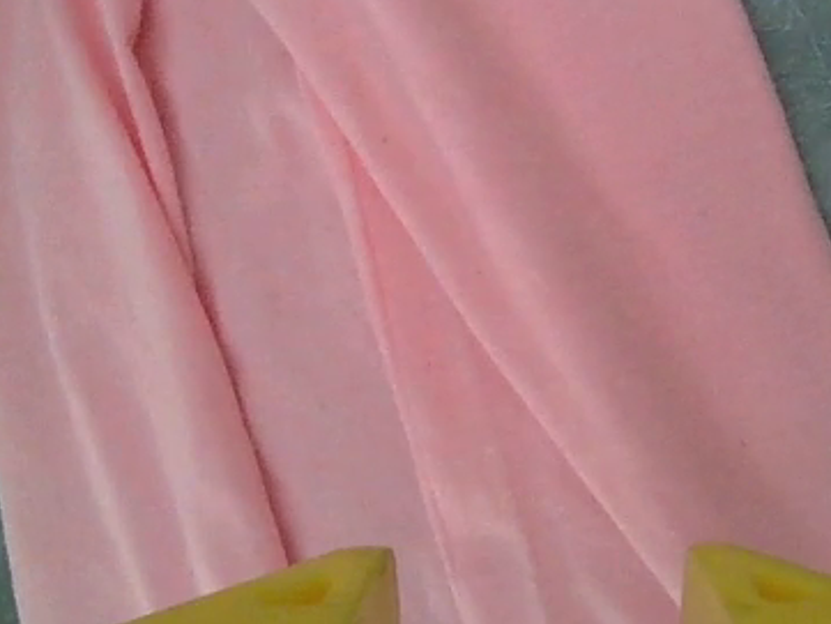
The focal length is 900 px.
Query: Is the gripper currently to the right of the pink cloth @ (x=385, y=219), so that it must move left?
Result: yes
